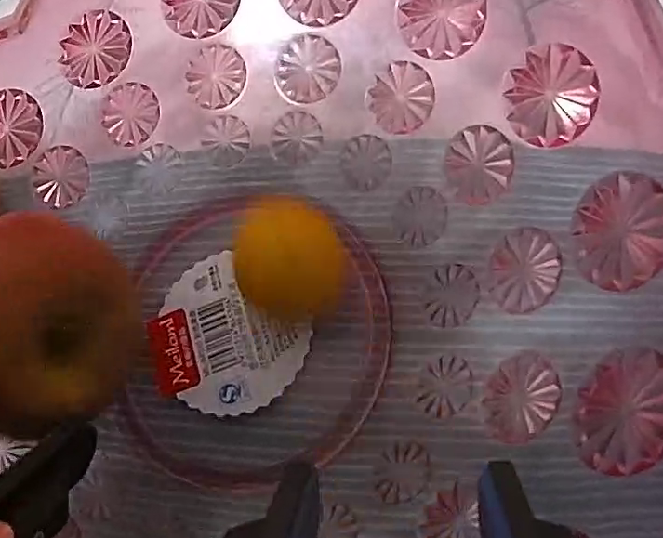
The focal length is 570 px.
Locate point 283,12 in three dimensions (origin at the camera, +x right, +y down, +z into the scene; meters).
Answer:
(-0.018, -0.087, 0.178)

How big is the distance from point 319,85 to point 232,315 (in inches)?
3.16

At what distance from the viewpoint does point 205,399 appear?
0.557 feet

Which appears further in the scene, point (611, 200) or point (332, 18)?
point (332, 18)

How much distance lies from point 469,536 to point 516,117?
0.111 m

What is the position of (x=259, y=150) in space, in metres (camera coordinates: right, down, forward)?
(-0.025, -0.041, 0.192)

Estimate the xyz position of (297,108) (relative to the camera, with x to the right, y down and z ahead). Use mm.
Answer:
(-12, -54, 187)

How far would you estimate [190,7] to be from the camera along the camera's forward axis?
182 mm

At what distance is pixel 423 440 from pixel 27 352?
0.106 meters

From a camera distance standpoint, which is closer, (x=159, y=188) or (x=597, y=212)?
(x=597, y=212)

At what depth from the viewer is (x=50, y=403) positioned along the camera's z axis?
129mm

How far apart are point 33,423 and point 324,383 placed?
0.084 m

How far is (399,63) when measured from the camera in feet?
0.555

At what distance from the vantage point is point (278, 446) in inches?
6.37

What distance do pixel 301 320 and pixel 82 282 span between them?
0.219ft

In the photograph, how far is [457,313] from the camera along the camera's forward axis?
0.156 meters

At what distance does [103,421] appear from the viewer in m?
0.175

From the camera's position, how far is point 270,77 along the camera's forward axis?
18.7 cm

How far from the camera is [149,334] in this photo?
182 mm

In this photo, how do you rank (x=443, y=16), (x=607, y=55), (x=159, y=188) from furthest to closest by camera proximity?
(x=159, y=188) > (x=443, y=16) > (x=607, y=55)

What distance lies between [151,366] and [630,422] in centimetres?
14.3

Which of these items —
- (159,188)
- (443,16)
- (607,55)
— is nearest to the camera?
(607,55)

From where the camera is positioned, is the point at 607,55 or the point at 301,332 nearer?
the point at 607,55
